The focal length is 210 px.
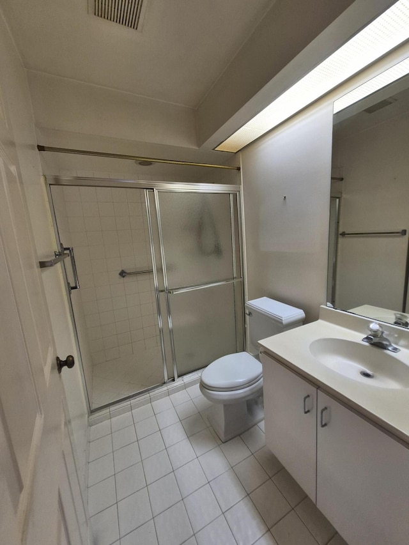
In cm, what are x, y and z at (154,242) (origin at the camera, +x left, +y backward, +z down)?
(43, -185, -26)

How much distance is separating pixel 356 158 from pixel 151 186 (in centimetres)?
140

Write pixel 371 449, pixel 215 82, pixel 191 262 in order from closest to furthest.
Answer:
pixel 371 449, pixel 215 82, pixel 191 262

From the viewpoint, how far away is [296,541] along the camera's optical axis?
1.00 metres

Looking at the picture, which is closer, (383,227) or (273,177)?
(383,227)

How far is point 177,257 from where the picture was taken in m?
1.97

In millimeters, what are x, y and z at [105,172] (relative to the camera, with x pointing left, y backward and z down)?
(1098, -2377, -1116)

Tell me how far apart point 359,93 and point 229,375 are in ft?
6.05

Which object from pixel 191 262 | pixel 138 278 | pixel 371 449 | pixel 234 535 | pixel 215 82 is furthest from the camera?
pixel 138 278

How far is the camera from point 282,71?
107cm

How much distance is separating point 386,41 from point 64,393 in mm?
2114

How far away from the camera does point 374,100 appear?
3.60 feet

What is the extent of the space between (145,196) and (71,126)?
631 millimetres

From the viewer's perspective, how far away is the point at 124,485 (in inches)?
50.9

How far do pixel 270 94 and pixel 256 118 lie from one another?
269 millimetres

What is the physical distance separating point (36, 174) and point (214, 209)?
4.50ft

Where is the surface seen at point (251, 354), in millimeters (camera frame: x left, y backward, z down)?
(-422, -1919, 740)

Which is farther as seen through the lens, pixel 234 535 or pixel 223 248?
pixel 223 248

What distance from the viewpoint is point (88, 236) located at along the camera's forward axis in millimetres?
2416

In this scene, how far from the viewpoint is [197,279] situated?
6.90 ft

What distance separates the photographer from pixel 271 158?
174 cm

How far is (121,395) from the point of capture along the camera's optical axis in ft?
6.53
